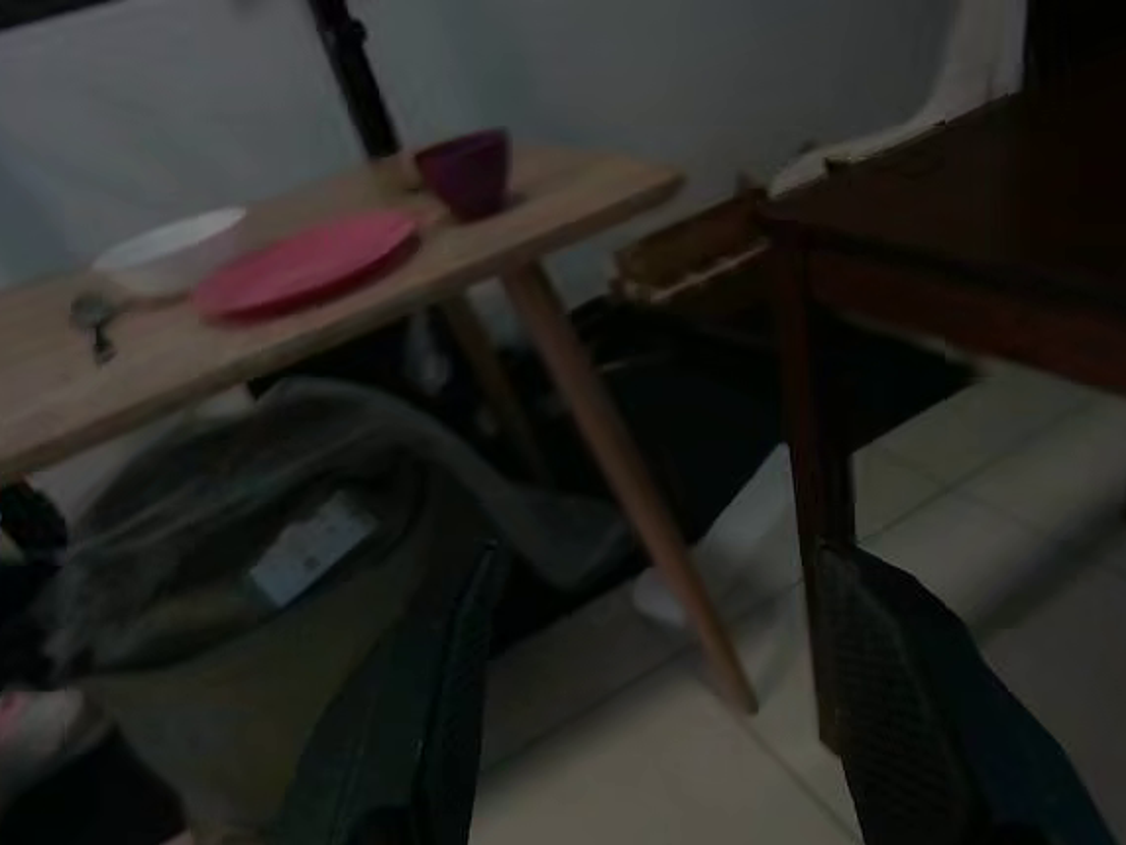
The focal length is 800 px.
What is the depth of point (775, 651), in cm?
105.9
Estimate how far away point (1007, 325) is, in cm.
47.1
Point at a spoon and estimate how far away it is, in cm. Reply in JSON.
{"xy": [93, 317], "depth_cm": 76.1}
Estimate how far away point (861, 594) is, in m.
0.093
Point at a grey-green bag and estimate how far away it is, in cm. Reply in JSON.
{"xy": [274, 570], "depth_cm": 85.2}
